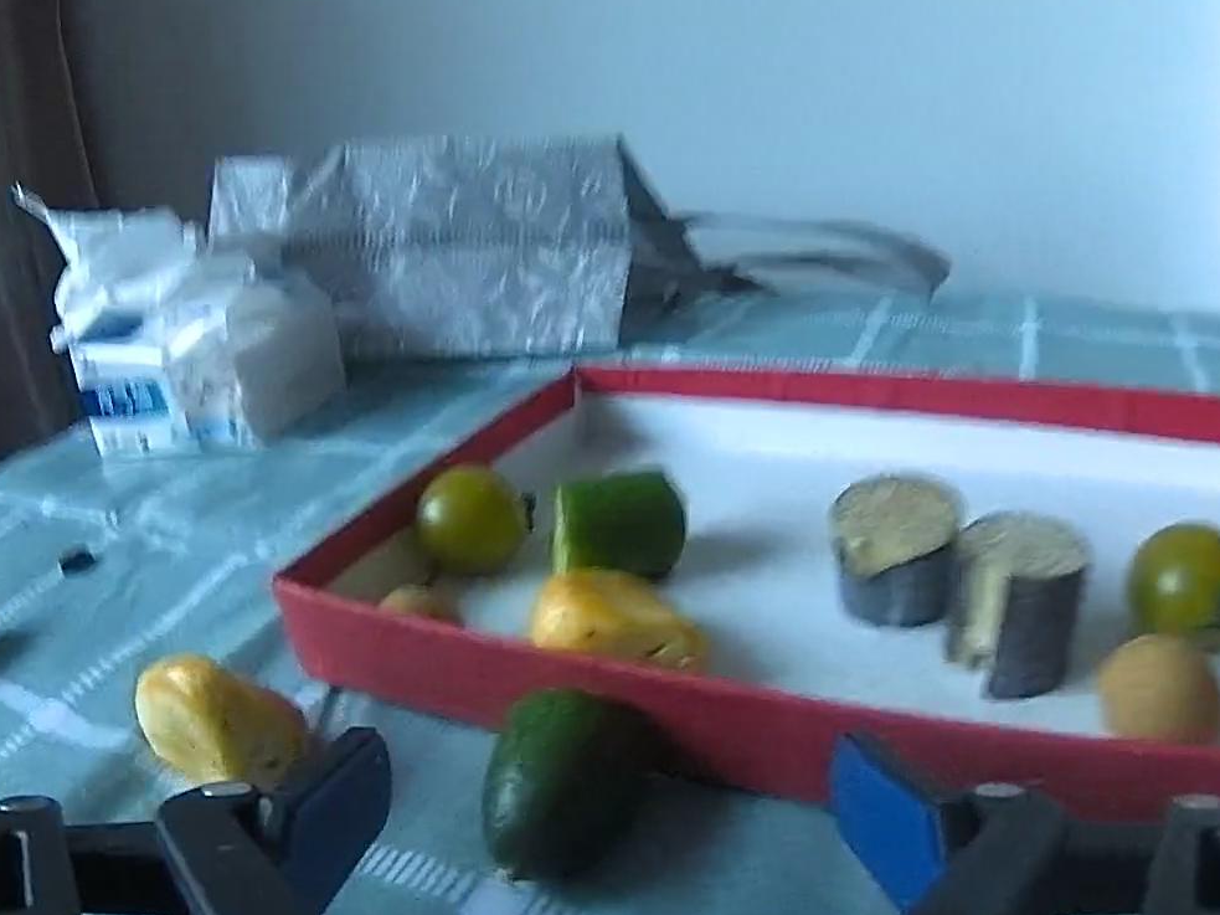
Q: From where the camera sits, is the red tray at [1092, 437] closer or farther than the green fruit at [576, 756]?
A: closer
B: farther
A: B
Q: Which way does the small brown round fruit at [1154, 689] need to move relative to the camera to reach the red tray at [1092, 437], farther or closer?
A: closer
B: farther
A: B
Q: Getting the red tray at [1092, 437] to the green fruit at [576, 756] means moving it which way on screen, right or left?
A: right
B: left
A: B
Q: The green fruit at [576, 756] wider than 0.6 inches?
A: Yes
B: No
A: A
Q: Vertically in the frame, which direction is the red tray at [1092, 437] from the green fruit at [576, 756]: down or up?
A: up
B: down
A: A
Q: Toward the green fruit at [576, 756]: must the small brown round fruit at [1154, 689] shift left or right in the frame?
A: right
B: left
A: B
